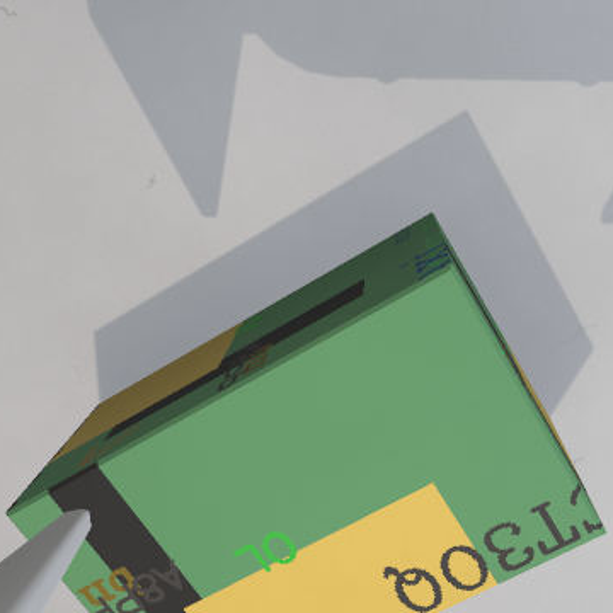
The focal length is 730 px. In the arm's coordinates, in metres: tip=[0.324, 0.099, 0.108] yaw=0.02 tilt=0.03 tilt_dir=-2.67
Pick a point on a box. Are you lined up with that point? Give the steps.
Box: pixel (322, 457)
Spot straight below the gripper: (364, 438)
Gap right in the picture ≈ -0.007 m
Gap up in the picture ≈ -0.004 m
Picture right, in the arm's axes = (cos(yaw), sin(yaw)) = (cos(0.02), sin(0.02)) = (1.000, 0.020)
Picture up, in the arm's axes = (-sin(yaw), cos(yaw)) = (-0.020, 1.000)
Move = gap right × picture right + gap up × picture up = -0.007 × (1.000, 0.020) + (-0.004) × (-0.020, 1.000) = (-0.007, -0.004) m
New position = tip + move = (0.324, 0.099) + (-0.007, -0.004) = (0.317, 0.095) m
Distance to move = √((-0.007)² + (-0.004)²) = 0.008 m
Lined up (within 0.02 m)? 0.008 < 0.02, so yes
